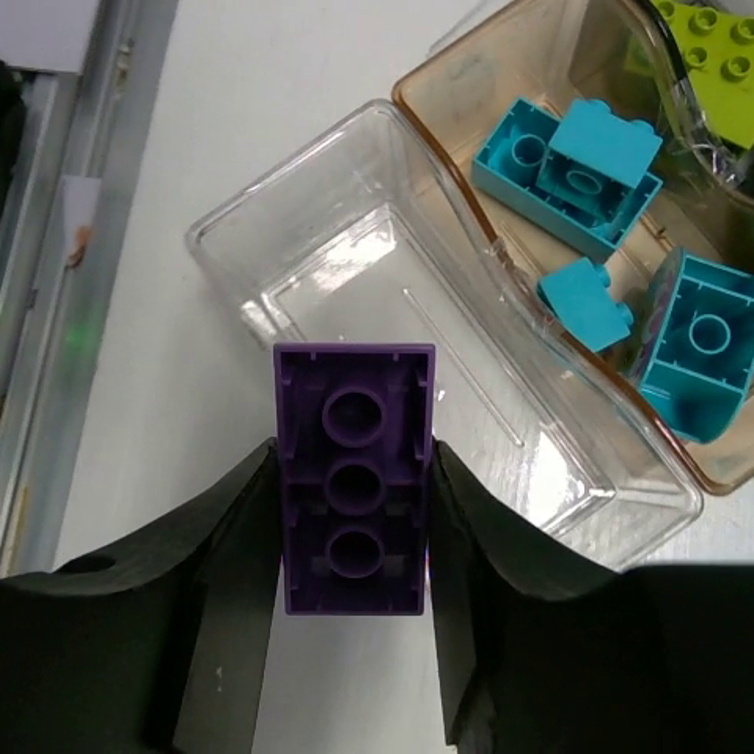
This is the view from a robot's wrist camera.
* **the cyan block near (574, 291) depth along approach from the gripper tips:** 7.9 cm
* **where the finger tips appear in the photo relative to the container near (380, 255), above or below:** Below
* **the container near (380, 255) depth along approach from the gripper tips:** 12.2 cm
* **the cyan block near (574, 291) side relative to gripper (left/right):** Right
